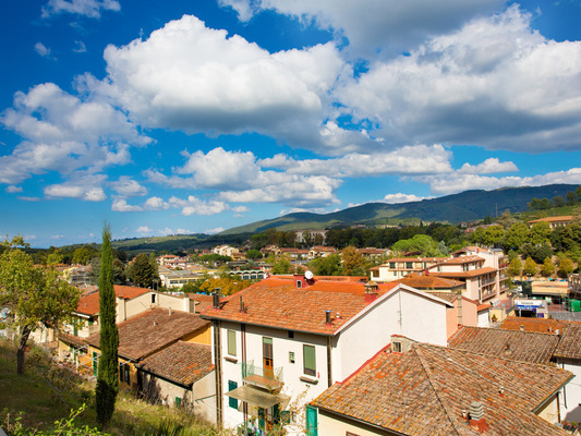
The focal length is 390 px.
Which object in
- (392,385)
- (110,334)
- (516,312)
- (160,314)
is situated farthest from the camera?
(516,312)

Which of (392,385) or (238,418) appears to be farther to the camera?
(238,418)

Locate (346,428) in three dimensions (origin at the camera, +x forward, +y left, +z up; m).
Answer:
(13.82, -2.00, -7.56)

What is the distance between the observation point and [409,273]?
7681 cm

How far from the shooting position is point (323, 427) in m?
14.5

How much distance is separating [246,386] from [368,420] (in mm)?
7696

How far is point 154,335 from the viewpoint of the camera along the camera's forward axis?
27146mm

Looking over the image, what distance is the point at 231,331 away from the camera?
67.5 feet

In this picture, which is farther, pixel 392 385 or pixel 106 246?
pixel 106 246

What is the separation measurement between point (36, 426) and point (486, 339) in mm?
25177

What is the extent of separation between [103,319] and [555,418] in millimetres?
19829

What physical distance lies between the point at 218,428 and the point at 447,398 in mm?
11613

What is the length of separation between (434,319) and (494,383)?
6.25 m

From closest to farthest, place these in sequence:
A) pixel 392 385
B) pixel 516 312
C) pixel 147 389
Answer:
pixel 392 385 → pixel 147 389 → pixel 516 312

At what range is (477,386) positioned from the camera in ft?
47.0

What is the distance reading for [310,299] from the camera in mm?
19396

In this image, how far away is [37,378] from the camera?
19.2 metres

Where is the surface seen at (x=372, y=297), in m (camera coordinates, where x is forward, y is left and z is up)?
(17.21, -3.66, -3.55)

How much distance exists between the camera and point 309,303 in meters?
18.9

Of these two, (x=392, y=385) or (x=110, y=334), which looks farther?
(x=110, y=334)

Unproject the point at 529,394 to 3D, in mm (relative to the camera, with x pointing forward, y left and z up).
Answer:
(14445, -9062, -6696)

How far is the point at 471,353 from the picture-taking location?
1741cm

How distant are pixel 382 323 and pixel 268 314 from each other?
5462mm
